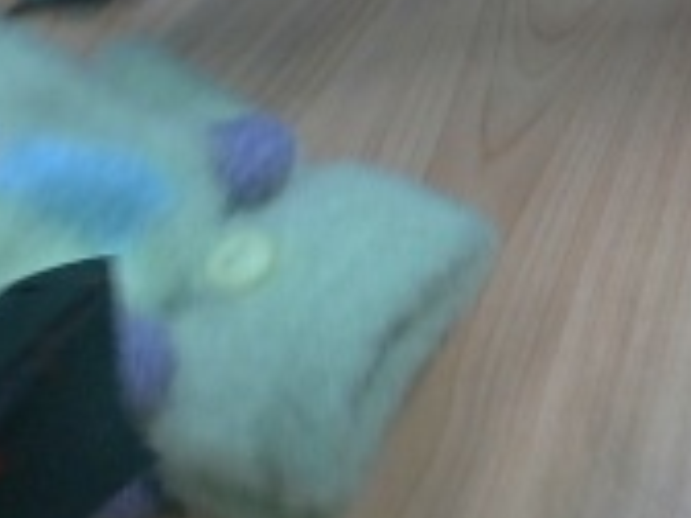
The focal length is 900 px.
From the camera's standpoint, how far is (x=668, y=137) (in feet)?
0.652

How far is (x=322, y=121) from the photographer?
21.2 cm

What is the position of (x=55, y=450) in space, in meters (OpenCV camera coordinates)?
(-0.025, 0.017, 0.078)

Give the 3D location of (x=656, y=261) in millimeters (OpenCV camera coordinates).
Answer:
(61, 1, 175)

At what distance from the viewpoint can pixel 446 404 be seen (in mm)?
157

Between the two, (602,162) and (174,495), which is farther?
(602,162)

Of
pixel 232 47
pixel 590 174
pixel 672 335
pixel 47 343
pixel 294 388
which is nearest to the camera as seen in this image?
pixel 47 343

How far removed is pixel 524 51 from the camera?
0.732 feet

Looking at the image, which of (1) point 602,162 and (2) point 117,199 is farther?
(1) point 602,162

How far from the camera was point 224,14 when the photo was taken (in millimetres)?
245

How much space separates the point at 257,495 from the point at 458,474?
0.038 meters

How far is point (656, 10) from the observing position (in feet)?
0.759

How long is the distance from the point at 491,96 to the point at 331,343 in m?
0.107

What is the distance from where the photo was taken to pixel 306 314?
12.9 centimetres

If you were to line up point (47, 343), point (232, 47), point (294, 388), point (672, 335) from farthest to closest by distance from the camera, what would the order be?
point (232, 47) > point (672, 335) > point (294, 388) > point (47, 343)

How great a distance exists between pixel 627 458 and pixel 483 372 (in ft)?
0.096

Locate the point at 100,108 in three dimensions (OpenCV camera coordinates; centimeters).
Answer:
(-4.0, -2.4, 14.7)

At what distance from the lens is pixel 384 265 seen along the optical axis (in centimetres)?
13.5

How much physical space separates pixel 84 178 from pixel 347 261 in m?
0.041

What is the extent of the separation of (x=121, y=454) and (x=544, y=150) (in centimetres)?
13.4

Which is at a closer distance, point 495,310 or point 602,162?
point 495,310

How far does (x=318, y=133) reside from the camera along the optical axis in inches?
8.22

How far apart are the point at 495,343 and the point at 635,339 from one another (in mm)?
26
